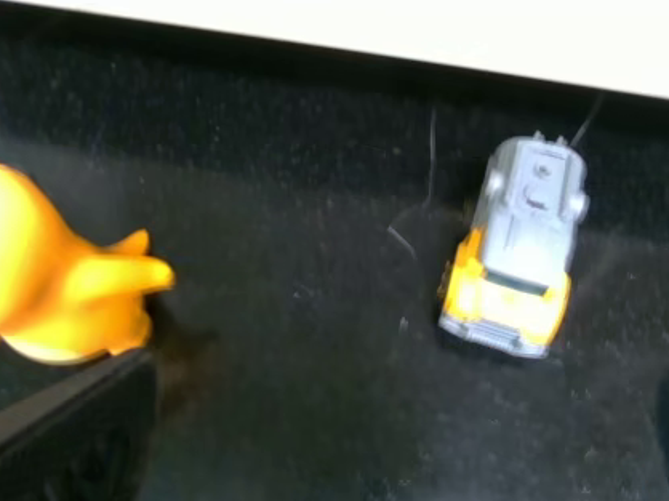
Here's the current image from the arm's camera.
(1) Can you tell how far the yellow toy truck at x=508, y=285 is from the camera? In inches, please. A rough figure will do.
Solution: Roughly 10 in
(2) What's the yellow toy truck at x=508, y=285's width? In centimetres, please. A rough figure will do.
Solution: Roughly 5 cm
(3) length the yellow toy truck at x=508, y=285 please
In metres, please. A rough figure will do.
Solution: Roughly 0.11 m
